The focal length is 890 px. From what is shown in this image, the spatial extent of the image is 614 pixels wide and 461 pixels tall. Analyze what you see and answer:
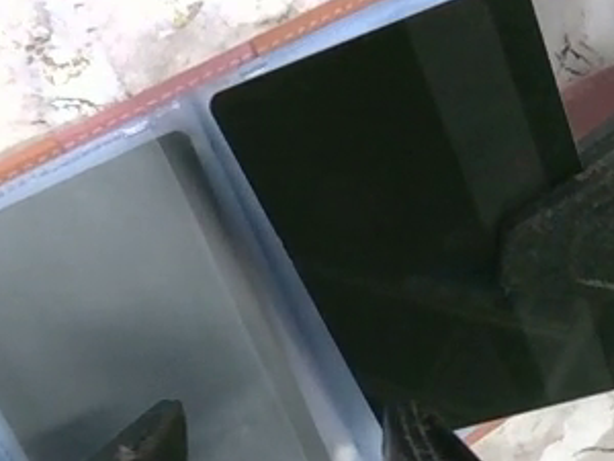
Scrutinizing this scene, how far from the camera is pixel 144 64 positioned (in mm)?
176

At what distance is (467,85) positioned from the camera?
14.5 cm

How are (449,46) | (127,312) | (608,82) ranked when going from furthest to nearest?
(608,82) > (127,312) > (449,46)

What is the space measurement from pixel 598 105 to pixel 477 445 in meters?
0.086

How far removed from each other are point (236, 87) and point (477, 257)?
0.051m

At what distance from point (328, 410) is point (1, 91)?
9.2 cm

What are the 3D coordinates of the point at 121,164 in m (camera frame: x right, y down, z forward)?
(-0.035, -0.012, 0.169)

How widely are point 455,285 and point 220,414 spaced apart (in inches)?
2.20

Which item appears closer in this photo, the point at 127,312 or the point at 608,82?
the point at 127,312

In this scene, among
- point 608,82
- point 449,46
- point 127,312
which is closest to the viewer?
point 449,46

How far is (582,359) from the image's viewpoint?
165 millimetres

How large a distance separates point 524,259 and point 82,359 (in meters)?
0.085

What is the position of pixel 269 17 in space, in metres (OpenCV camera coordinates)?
(-0.008, -0.043, 0.184)

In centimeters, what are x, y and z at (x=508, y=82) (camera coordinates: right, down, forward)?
(3.2, -2.3, 14.4)

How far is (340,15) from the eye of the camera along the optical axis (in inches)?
7.35

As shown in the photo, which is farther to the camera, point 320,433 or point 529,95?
point 320,433

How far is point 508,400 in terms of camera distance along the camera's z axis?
0.169m

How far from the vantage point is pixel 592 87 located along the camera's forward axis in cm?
21.2

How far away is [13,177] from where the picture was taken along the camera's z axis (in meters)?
0.167

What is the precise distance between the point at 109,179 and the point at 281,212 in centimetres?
3.6

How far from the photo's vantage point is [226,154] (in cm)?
17.5

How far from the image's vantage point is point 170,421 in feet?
0.443

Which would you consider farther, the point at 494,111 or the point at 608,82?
the point at 608,82
